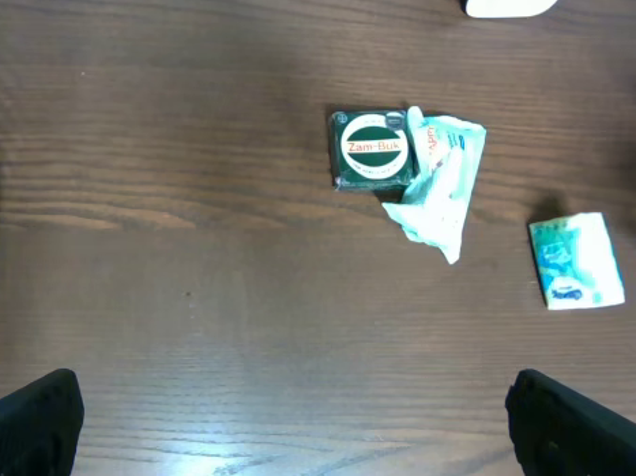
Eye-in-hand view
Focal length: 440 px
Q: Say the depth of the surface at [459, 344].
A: 37.6 cm
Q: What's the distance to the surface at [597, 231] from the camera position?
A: 37.9 cm
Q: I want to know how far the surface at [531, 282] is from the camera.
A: 39.5 cm
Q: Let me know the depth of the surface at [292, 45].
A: 39.8 cm
